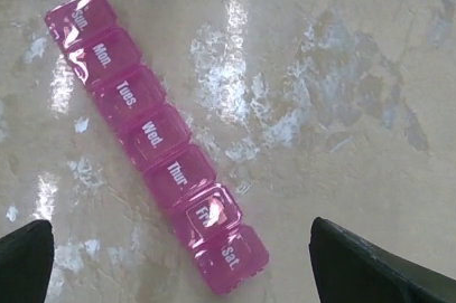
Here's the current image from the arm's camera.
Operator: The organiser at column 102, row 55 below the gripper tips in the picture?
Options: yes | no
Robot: no
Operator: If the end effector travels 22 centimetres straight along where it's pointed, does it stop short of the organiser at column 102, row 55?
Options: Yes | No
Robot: No
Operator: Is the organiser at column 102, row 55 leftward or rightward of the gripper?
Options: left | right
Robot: left
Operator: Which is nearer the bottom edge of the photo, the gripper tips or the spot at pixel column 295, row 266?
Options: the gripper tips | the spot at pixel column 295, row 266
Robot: the spot at pixel column 295, row 266
